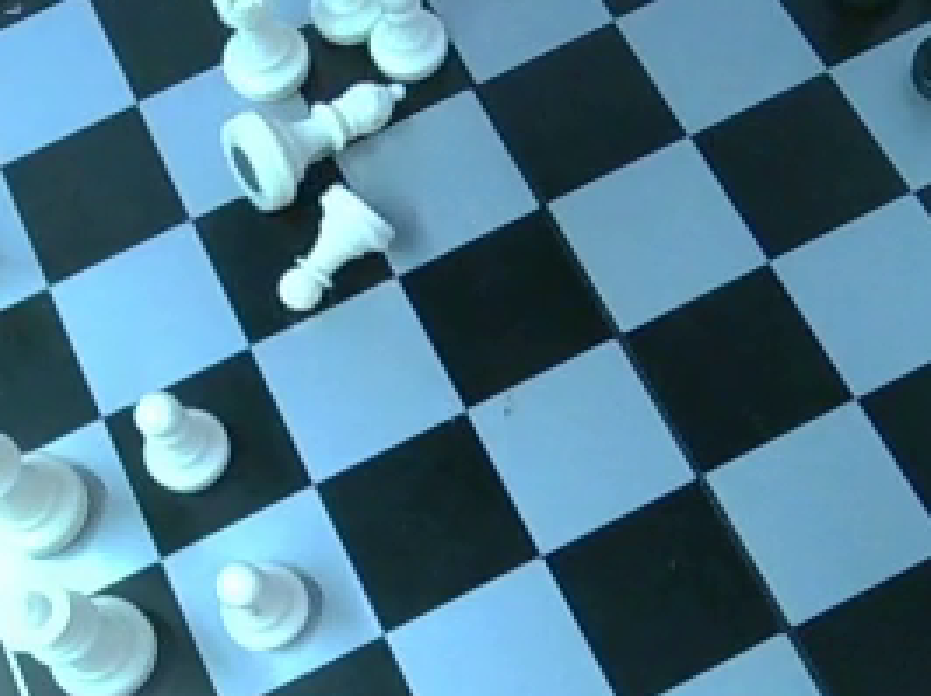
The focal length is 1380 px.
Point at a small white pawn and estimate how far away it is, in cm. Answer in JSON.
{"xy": [355, 236], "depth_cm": 26.6}
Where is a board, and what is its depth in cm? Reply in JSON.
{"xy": [705, 484], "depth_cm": 25.0}
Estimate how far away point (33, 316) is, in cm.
27.4
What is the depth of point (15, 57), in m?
0.295
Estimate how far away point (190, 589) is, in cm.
25.2
